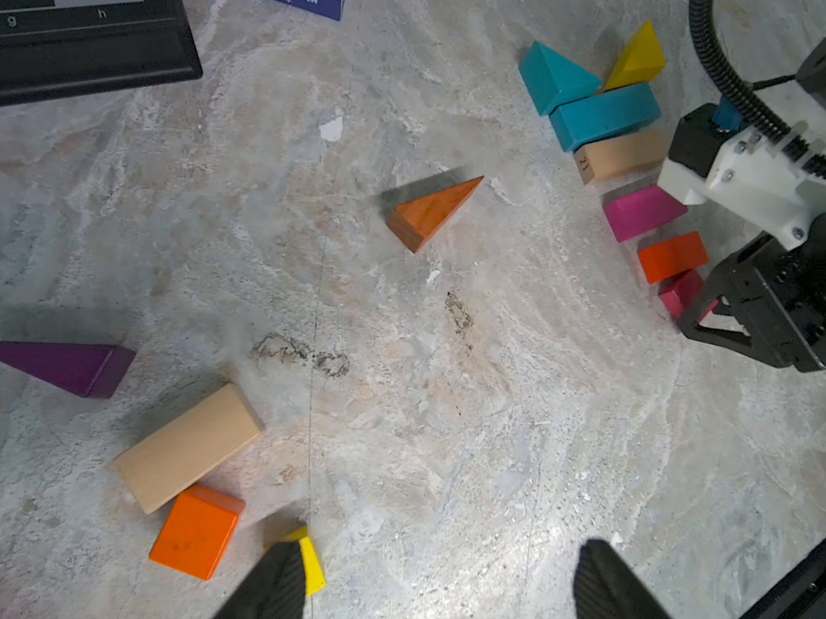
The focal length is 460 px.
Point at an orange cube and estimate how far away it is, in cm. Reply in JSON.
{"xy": [197, 530], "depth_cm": 21.1}
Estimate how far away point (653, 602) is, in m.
0.075
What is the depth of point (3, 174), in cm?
24.4
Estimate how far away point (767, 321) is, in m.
0.261
